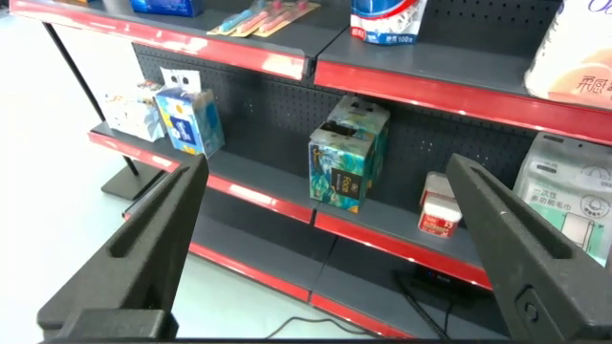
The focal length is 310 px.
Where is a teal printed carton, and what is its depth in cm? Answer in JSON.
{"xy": [187, 108], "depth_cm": 82.1}
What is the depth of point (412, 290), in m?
1.012
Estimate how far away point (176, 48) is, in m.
0.618
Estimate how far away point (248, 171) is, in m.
0.903
